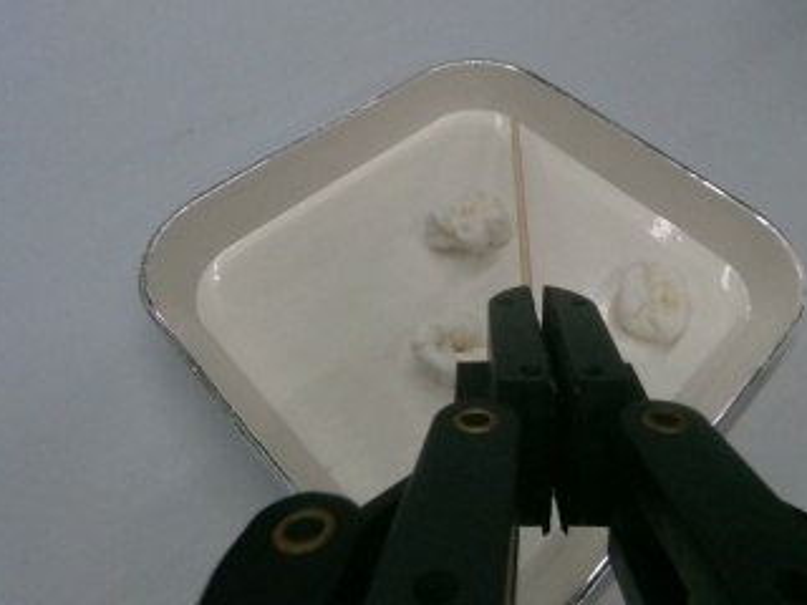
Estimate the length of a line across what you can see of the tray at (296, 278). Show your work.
True size ~ 17.2 cm
Edge pixels: (168, 332), (751, 209)
Size in the image = sqrt((751 - 168)**2 + (332 - 209)**2) = 596 px
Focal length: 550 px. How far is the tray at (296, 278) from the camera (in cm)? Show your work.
Depth = focal length * true size / size in the image = 550 * 17.2 / 596 = 15.9 cm
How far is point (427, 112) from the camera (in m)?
0.21
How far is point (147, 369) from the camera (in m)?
0.15
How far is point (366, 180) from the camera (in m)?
0.19
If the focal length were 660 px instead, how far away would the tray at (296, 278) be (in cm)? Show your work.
Depth = focal length * true size / size in the image = 660 * 17.2 / 596 = 19.0 cm
